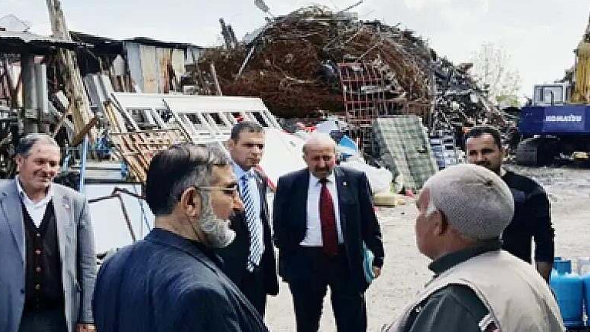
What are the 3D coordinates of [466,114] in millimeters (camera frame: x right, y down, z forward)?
(6440, -1940, 24080)

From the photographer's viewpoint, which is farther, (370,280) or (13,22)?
(13,22)

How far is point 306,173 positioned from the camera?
14.3 ft

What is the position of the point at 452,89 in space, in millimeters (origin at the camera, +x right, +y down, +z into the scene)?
(6031, -2923, 24530)

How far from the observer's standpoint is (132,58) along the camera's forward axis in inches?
737

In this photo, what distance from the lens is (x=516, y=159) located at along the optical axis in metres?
22.6

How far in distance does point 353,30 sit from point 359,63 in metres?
1.65

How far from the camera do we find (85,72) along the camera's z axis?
18664 millimetres

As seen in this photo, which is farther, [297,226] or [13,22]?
[13,22]

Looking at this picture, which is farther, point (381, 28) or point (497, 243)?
point (381, 28)

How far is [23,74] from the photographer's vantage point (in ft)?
34.8

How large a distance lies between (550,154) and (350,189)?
20.0m

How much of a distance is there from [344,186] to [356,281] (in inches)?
25.2

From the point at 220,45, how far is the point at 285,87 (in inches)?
170

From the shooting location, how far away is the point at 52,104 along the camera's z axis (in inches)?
568

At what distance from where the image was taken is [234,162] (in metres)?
4.37

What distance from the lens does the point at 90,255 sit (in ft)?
11.1

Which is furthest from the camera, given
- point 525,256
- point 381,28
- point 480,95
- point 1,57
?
point 480,95

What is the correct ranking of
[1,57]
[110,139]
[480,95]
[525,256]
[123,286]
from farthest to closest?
[480,95], [1,57], [110,139], [525,256], [123,286]

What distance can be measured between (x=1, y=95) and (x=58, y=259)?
17.9m

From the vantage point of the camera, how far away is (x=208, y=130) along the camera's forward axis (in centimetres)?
1152

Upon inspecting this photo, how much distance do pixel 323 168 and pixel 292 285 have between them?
830mm

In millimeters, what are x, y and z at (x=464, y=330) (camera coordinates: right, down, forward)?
(422, 411, 1591)
